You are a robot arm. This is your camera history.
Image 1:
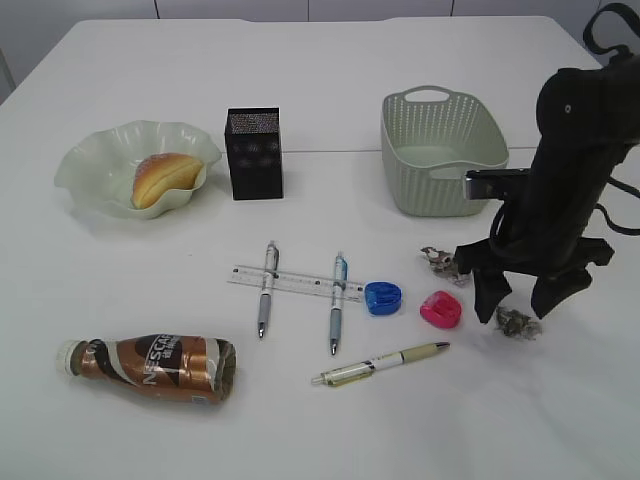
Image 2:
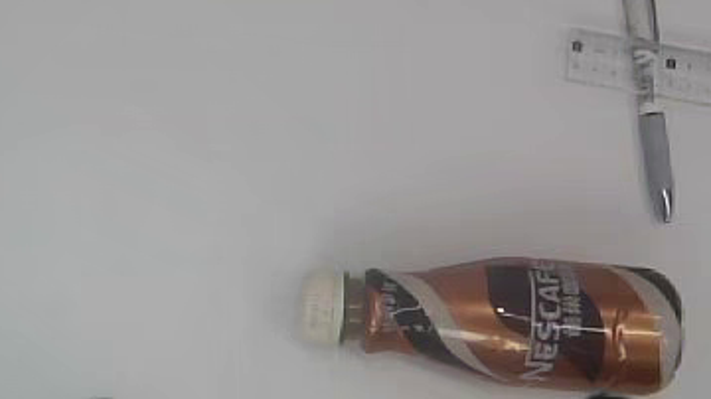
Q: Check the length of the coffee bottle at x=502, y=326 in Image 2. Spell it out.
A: six inches
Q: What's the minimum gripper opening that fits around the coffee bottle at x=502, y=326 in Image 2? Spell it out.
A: two inches
